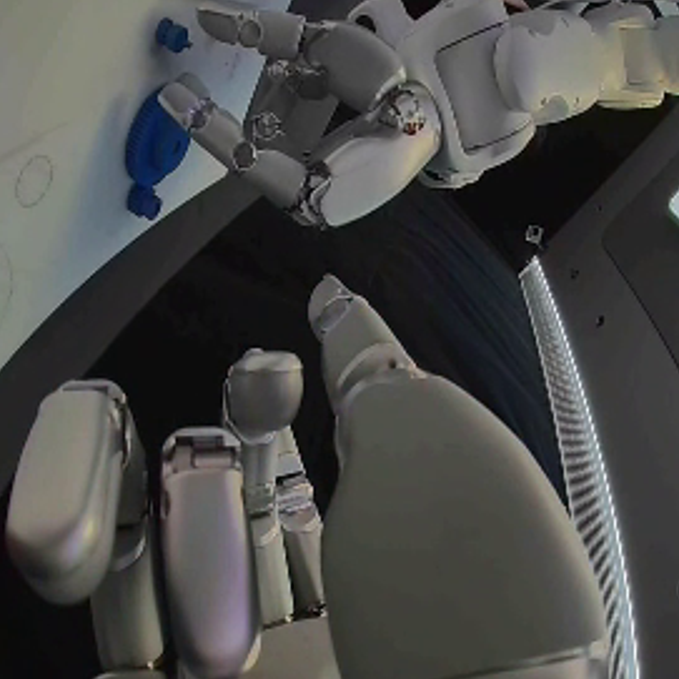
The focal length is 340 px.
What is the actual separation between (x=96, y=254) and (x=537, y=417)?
228.1 centimetres

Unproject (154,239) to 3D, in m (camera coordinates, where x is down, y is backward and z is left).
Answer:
(-0.086, -0.307, 0.184)

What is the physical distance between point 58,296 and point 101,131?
3.63 inches

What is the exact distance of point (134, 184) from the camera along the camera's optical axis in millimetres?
217

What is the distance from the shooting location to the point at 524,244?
3.09 m

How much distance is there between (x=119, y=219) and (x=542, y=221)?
364.2cm

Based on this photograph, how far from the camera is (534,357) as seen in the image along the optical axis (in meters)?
2.40

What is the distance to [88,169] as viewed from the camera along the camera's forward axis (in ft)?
0.54

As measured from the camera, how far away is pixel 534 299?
2859 mm

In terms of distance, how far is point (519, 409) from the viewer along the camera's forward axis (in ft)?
5.76

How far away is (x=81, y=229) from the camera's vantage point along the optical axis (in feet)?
0.59

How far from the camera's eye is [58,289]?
181 millimetres

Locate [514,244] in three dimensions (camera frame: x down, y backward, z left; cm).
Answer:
(-81.9, -309.4, -173.7)

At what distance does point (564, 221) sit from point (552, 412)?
179.5 centimetres

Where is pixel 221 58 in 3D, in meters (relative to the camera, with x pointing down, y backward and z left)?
(-0.183, -0.233, 0.093)

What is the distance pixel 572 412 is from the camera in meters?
2.01
